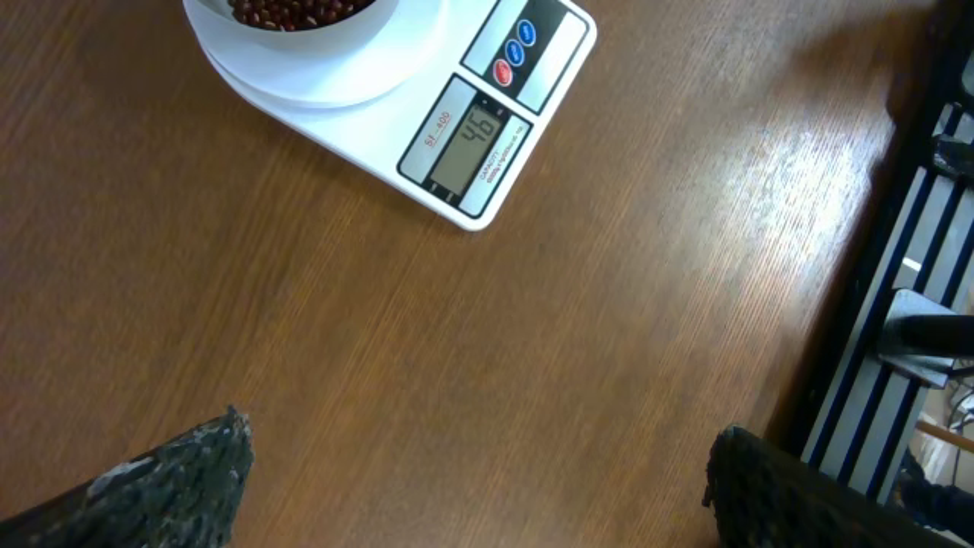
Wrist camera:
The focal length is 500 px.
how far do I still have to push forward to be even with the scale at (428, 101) about 8.9 inches
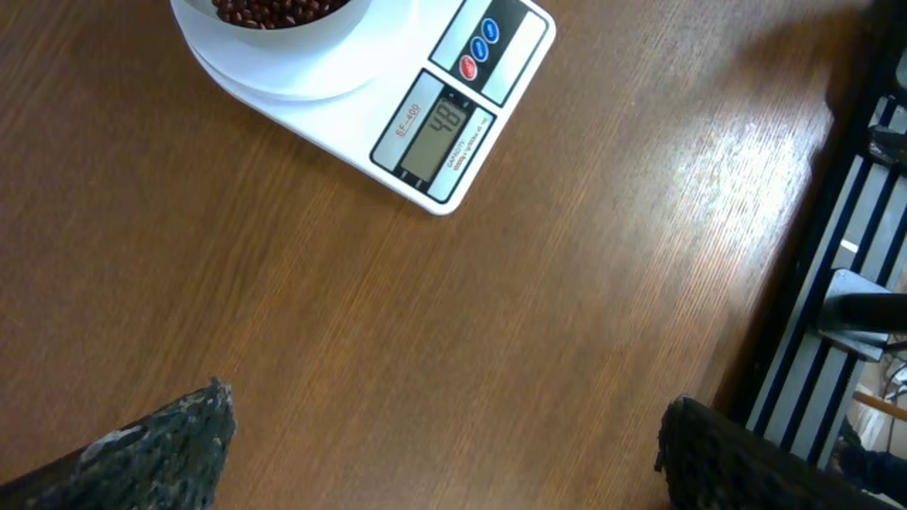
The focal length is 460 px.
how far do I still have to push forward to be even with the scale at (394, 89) about 8.9 inches
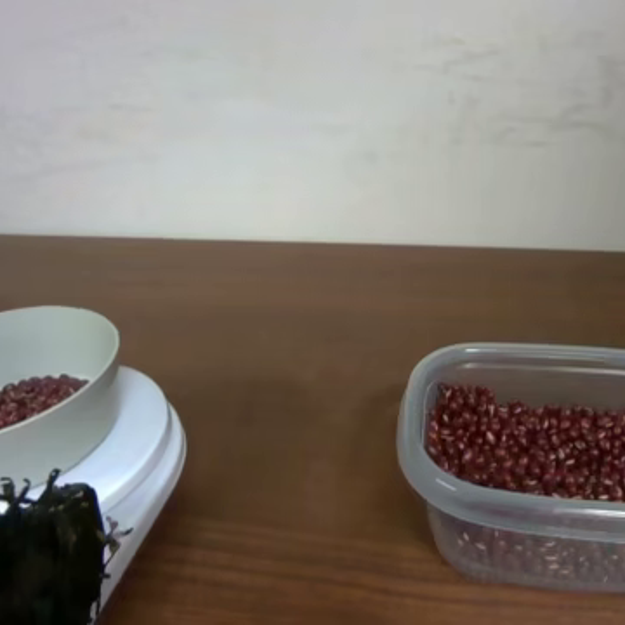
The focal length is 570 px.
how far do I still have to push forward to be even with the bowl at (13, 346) about 8.6 inches
